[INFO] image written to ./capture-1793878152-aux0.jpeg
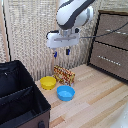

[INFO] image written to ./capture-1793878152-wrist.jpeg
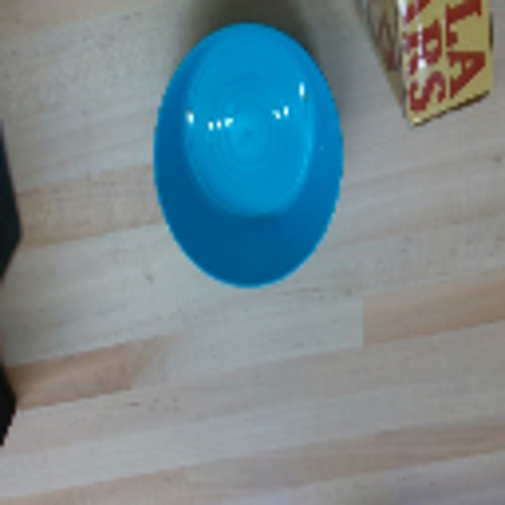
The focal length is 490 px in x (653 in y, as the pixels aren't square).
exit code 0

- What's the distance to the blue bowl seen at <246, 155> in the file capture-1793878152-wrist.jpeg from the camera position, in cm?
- From the look of it, the blue bowl seen at <246, 155> in the file capture-1793878152-wrist.jpeg is 34.2 centimeters from the camera.
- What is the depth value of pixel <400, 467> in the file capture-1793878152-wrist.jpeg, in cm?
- The distance between the lens and pixel <400, 467> in the file capture-1793878152-wrist.jpeg is 43.1 centimeters.
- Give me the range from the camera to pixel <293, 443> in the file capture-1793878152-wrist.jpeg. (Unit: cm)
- Seen from the camera, pixel <293, 443> in the file capture-1793878152-wrist.jpeg lies at a depth of 42.2 centimeters.
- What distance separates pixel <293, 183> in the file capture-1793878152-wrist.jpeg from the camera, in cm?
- Seen from the camera, pixel <293, 183> in the file capture-1793878152-wrist.jpeg lies at a depth of 34.2 centimeters.
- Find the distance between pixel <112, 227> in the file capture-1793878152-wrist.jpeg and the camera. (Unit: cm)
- The camera sees pixel <112, 227> in the file capture-1793878152-wrist.jpeg at a depth of 36.0 centimeters.
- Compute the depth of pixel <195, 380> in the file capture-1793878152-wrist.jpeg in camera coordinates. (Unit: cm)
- The picture puts pixel <195, 380> in the file capture-1793878152-wrist.jpeg at a depth of 40.0 centimeters.
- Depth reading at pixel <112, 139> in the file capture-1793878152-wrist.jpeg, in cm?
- Looking through the camera, pixel <112, 139> in the file capture-1793878152-wrist.jpeg is about 34.1 centimeters away.
